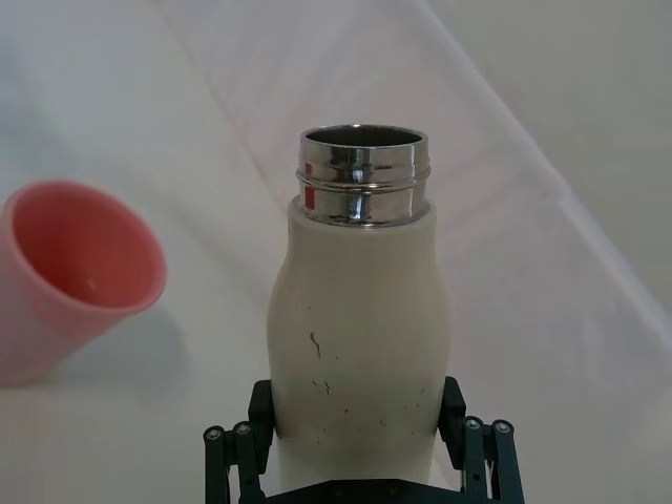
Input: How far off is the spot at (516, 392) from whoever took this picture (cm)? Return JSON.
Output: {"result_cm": 46.9}
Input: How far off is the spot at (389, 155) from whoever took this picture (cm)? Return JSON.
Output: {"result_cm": 11.0}
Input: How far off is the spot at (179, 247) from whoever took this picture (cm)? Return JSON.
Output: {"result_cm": 36.1}
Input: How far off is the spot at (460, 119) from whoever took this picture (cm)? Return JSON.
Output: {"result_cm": 48.3}
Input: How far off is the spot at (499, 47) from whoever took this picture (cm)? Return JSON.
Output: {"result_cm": 53.0}
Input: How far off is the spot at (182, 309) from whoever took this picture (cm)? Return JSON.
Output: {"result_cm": 31.9}
